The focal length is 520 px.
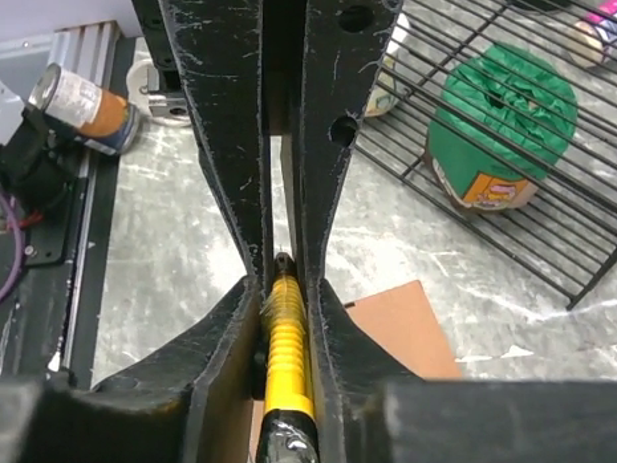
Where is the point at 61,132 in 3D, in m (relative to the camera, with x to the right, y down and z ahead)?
(-0.293, -0.118, 0.612)

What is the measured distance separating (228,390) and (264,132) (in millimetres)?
75

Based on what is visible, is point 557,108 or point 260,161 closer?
point 260,161

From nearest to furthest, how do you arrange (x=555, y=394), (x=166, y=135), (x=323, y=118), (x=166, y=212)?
(x=555, y=394), (x=323, y=118), (x=166, y=212), (x=166, y=135)

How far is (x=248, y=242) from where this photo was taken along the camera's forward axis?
0.515 ft

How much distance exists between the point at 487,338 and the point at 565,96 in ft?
0.75

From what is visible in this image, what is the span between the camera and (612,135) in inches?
22.48

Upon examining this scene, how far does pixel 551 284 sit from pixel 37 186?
553 millimetres

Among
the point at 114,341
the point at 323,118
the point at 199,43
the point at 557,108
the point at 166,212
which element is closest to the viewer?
the point at 199,43

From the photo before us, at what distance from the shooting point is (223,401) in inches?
3.35

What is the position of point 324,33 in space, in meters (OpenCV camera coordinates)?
(0.004, -0.045, 0.118)

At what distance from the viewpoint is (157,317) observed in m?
0.55

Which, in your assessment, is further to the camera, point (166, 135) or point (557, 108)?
point (166, 135)

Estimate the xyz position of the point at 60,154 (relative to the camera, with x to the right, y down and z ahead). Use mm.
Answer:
(-311, -97, 647)

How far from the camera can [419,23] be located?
27.02 inches

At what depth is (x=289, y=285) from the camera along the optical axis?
15.4 cm

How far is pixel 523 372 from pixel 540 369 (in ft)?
0.05

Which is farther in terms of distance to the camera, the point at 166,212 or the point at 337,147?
the point at 166,212

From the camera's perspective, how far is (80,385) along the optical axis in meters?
0.53

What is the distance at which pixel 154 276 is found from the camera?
0.57 meters

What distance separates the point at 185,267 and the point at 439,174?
28.9cm

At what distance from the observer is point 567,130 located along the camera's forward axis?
440 mm

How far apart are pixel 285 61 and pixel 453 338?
417 mm
